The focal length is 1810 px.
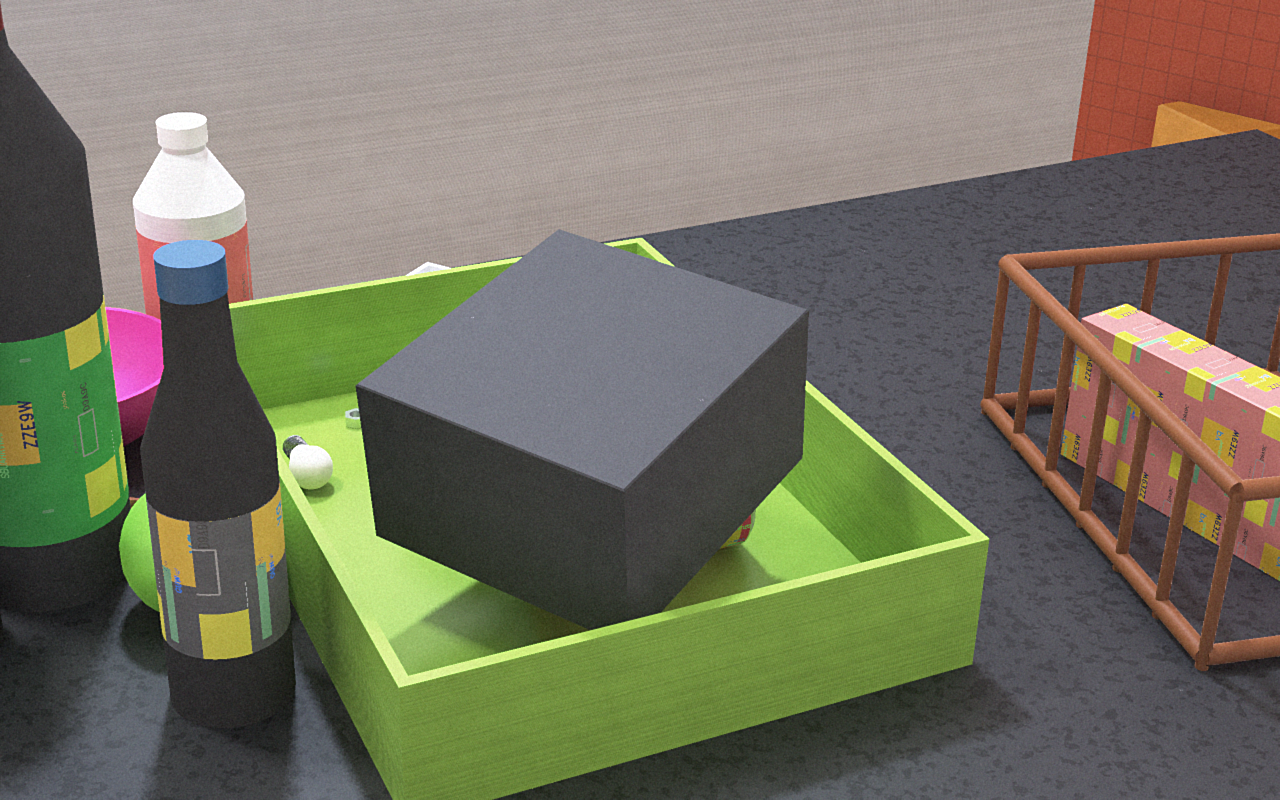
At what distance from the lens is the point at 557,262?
3.095 feet

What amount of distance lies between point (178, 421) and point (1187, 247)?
2.117 feet

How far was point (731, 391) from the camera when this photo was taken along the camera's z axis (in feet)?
2.803

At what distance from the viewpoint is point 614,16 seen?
1589mm

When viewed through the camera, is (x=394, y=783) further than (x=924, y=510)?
No

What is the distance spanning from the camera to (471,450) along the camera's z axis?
0.835 metres

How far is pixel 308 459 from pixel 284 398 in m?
0.111

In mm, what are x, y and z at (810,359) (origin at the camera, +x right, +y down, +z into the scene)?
(114, -27, 1212)

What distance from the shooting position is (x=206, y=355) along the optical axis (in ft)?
2.561

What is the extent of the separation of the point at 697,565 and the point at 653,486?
85 mm

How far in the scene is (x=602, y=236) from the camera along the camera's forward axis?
5.525 feet

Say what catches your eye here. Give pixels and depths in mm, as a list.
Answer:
- bulb (307, 463): 1028 mm
- nut (353, 418): 1105 mm

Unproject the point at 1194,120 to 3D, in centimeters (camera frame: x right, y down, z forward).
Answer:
(96.3, -48.5, 314.1)

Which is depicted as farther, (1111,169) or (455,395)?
(1111,169)

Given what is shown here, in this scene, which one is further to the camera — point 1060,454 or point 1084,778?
point 1060,454

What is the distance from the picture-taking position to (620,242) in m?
1.189

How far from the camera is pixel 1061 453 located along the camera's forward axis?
1.105m

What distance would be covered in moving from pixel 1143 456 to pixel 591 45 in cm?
78.3
